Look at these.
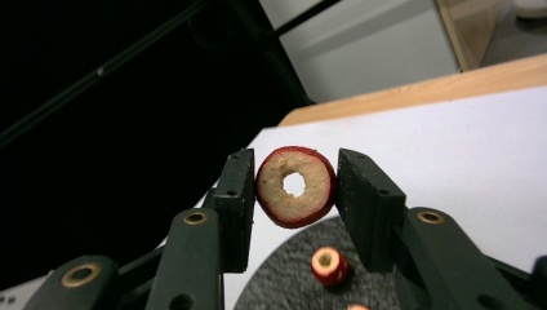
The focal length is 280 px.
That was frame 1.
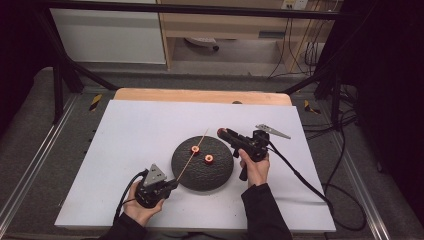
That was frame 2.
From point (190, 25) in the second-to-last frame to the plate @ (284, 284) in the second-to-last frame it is 1441 mm.
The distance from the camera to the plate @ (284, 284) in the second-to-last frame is 263 mm.
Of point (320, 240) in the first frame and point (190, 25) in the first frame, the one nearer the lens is point (320, 240) in the first frame.
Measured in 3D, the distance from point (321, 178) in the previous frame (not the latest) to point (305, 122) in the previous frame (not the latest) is 504 mm.
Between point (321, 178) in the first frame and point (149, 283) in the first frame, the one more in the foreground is point (149, 283) in the first frame.
